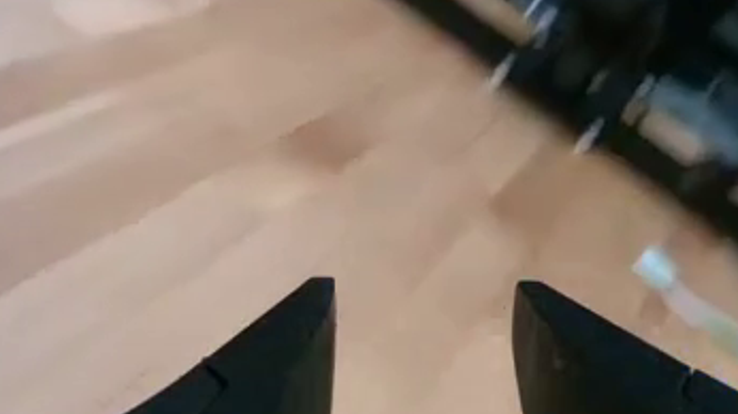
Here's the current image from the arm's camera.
[request] how far apart the surface at (39, 336) and the surface at (493, 77)
[reply] Approx. 50.7 cm
[request] Depth ordering question: the surface at (26, 323) in front of the surface at (493, 77) relative to the camera?
[reply] Yes
[request] Can you tell if the surface at (197, 408) is more than 10 cm away from the camera?
[reply] No
[request] please estimate depth for the surface at (474, 167)
[reply] Approx. 57.2 cm
[request] Tell me how far into the scene the surface at (39, 336) sits, measured from the camera.
[reply] Approx. 31.9 cm
[request] In terms of depth, which comes first from the camera: the surface at (425, 48) or the surface at (604, 365)?
[reply] The surface at (604, 365)
